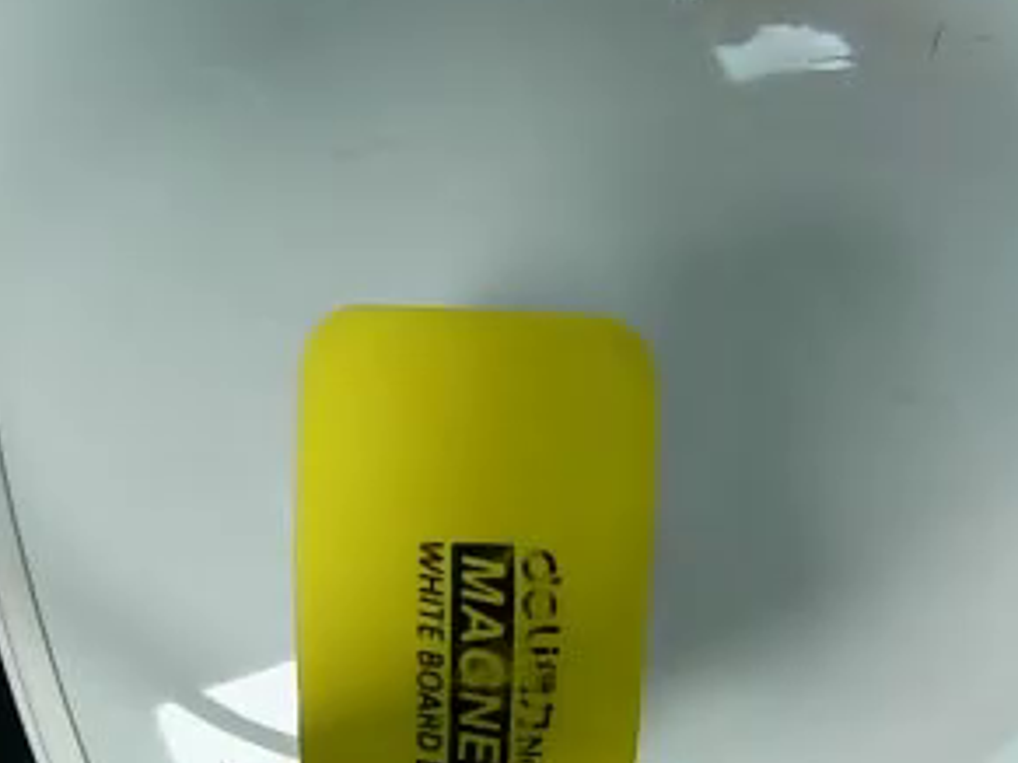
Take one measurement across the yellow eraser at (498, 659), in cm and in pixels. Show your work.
Physical size ≈ 4.4 cm
Endpoints: (299, 659), (641, 659)
Apparent size = 641 - 299 = 342 px
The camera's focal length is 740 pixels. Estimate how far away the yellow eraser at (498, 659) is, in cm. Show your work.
Depth = focal length * physical size / apparent size = 740 * 4.4 / 342 = 9.5 cm
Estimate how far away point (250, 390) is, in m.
0.18
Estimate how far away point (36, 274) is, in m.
0.18
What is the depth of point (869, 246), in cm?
18.2
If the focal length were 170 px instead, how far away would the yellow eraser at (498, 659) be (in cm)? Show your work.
Depth = focal length * physical size / apparent size = 170 * 4.4 / 342 = 2.2 cm
